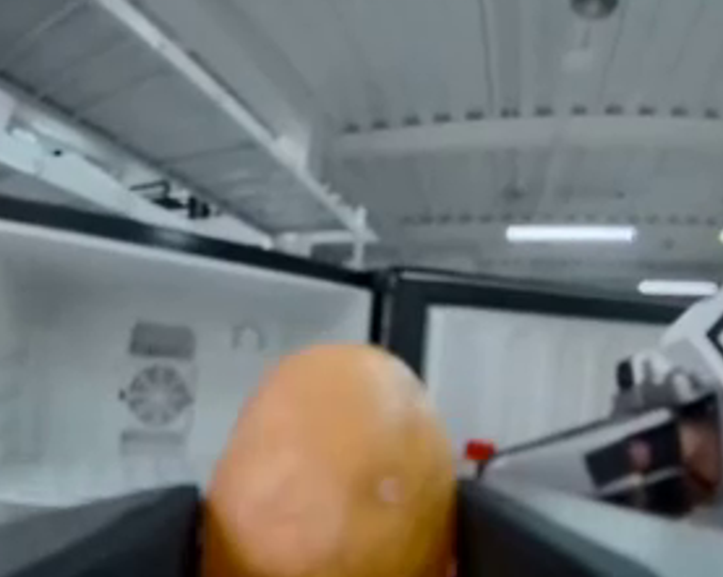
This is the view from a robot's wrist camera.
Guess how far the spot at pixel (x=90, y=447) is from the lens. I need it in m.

About 0.41 m

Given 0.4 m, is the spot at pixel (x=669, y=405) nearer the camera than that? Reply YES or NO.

YES

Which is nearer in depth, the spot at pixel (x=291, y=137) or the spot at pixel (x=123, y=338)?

The spot at pixel (x=123, y=338)

